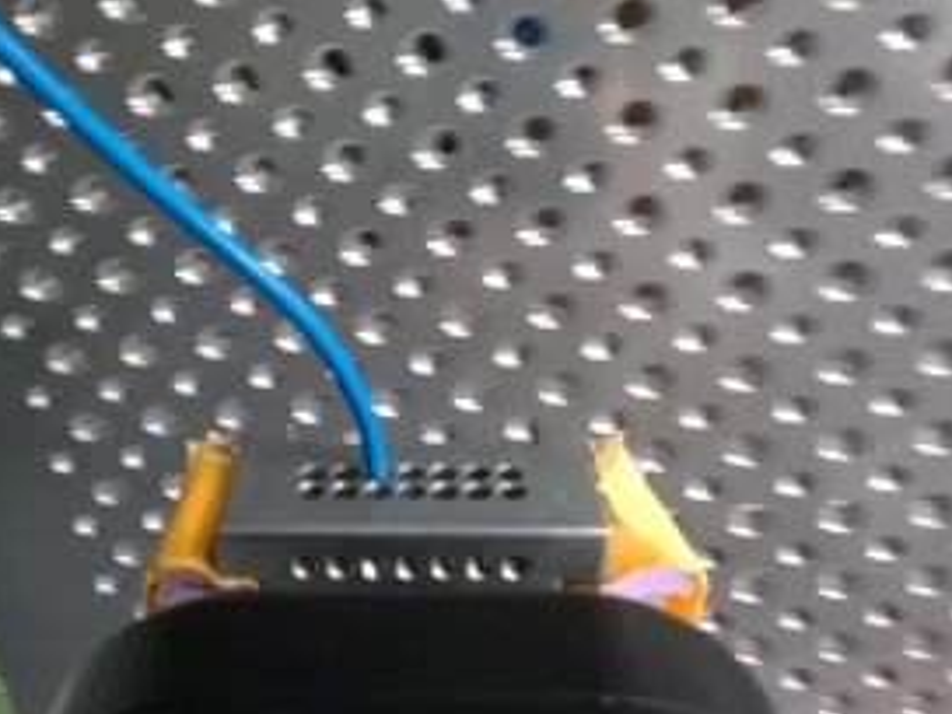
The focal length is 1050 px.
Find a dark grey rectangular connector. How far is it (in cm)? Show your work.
Position in the image: (484, 519)
Endpoints: (225, 515), (603, 521)
Span in the image = √((603 − 225)² + (521 − 515)²) = 378 px
Actual span ≈ 4.0 cm
Distance = focal length × actual span / span in the image = 1050 × 4.0 / 378 = 11.1 cm
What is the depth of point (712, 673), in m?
0.079
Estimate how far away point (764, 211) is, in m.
0.218
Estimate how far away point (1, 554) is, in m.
0.297
